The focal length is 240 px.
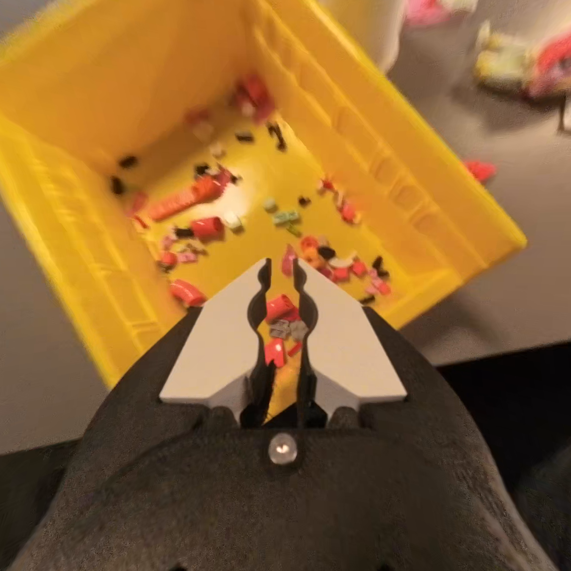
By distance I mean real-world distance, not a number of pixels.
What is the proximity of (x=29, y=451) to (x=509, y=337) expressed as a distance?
1509mm

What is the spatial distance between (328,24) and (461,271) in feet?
0.551

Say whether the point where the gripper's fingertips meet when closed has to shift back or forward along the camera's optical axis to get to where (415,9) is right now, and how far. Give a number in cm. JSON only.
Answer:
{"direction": "forward", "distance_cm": 8.6}

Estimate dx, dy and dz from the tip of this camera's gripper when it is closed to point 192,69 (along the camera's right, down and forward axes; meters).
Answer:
(-0.083, -0.179, 0.063)

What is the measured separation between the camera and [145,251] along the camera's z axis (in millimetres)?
226

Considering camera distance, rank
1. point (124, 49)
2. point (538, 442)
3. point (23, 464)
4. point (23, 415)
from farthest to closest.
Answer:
point (23, 464), point (538, 442), point (23, 415), point (124, 49)

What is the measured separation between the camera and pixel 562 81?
0.654ft

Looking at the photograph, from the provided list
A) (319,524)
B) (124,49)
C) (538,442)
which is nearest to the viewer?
(319,524)

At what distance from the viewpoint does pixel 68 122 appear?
19.6 centimetres

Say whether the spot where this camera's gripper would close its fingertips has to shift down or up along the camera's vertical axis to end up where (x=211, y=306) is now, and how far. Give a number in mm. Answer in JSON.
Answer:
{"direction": "down", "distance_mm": 23}

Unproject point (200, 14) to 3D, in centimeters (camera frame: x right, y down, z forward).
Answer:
(-6.6, -21.2, 18.8)

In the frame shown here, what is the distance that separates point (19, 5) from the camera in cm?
28.1

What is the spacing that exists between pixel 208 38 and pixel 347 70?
14.3cm

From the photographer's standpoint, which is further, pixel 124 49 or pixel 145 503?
pixel 124 49

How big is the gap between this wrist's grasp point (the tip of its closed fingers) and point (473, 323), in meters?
0.181

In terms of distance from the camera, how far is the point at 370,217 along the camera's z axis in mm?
209

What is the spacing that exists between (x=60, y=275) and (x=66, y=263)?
12 millimetres

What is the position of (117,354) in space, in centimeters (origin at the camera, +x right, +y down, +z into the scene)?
(-9.4, 3.8, 13.4)

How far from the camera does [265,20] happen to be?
179mm

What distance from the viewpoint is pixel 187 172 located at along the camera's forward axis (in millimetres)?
242

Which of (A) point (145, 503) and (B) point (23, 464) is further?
(B) point (23, 464)

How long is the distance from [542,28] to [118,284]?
444 millimetres

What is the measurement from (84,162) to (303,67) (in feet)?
0.702

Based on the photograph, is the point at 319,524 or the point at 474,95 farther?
the point at 474,95

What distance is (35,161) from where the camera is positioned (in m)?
0.171

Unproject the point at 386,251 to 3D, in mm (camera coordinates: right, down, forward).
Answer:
(92, -31, 218)

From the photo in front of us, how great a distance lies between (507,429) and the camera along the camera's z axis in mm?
280
